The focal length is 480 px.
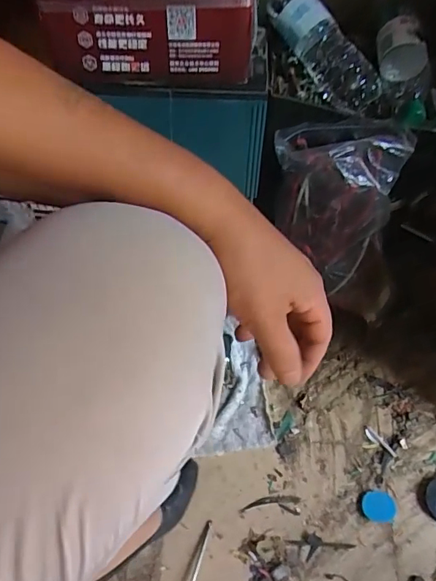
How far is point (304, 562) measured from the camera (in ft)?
1.800

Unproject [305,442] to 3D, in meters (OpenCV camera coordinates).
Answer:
(0.117, 0.203, 0.636)

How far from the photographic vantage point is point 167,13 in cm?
46.8

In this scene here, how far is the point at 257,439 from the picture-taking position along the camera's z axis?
0.631 m

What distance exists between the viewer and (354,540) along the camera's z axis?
56.6 centimetres

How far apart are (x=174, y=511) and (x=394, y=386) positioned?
0.354 metres

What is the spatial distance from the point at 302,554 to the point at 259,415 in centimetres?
17.6

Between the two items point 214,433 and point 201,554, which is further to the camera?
point 214,433

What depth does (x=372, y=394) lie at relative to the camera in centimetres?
68.3

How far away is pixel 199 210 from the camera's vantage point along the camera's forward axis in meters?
0.271

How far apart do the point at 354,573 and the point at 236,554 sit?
0.449 ft

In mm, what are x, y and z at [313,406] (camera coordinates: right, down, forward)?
(133, 162, 666)

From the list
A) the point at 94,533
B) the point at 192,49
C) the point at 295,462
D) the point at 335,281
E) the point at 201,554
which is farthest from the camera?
the point at 335,281

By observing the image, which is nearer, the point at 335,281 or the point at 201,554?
the point at 201,554

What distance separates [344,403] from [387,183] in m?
0.307

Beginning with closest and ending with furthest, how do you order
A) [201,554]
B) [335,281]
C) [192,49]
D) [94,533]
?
[94,533], [192,49], [201,554], [335,281]

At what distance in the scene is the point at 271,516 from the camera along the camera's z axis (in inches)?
22.74

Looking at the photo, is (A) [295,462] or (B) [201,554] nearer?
(B) [201,554]

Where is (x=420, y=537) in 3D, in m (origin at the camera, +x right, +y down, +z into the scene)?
(0.242, 0.296, 0.566)

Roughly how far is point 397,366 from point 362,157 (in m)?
0.319

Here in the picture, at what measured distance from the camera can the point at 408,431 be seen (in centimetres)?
64.6

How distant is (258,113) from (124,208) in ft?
1.212

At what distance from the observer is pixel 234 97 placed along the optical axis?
1.775 feet
